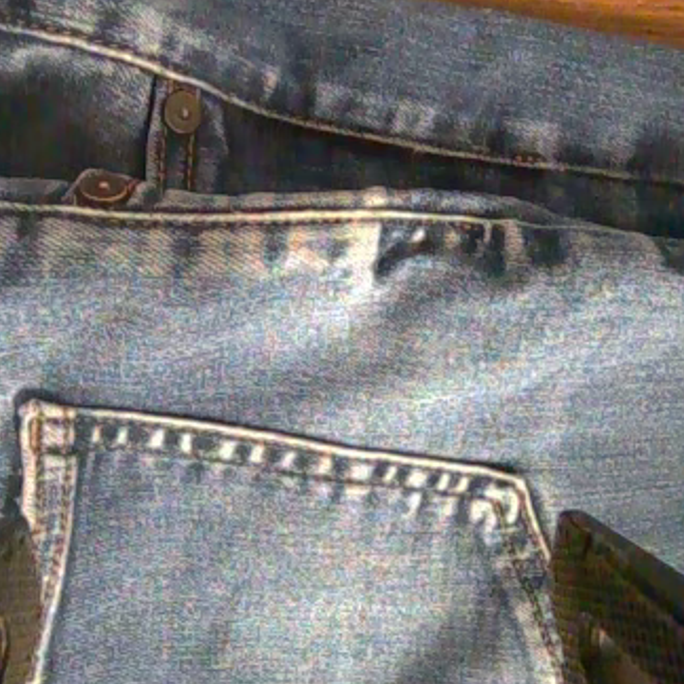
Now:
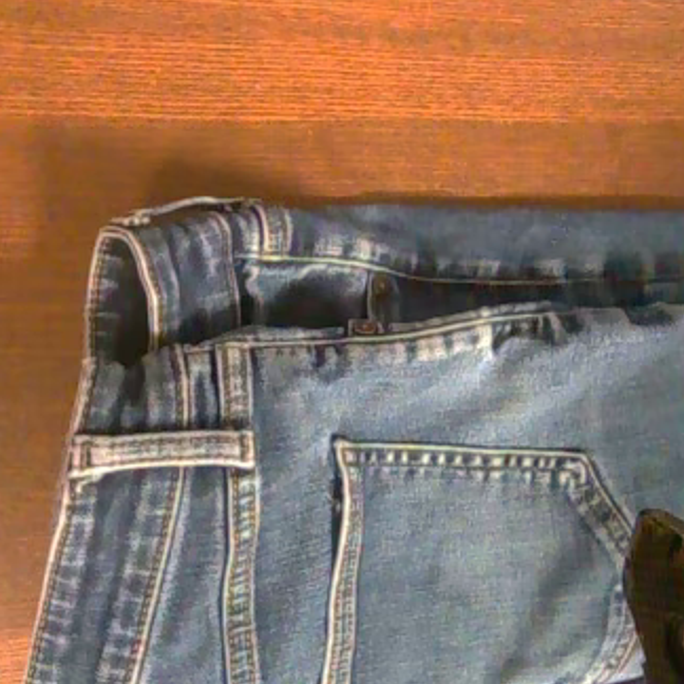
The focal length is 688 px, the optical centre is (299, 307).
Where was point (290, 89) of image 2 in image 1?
out of view
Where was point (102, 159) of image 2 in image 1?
out of view
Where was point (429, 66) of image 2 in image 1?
out of view
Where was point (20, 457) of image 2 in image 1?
out of view
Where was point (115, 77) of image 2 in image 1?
out of view
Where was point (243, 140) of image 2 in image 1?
out of view
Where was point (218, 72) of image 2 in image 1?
out of view
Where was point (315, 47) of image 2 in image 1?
out of view
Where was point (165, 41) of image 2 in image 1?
out of view
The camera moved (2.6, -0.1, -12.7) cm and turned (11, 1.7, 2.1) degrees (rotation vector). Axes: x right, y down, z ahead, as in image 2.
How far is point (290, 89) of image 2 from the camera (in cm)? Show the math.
Same point in image 1: out of view, so can't triangulate
Depth by eye ≈ 30.7 cm
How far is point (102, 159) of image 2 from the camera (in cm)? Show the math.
Same point in image 1: out of view, so can't triangulate
Depth by eye ≈ 29.3 cm
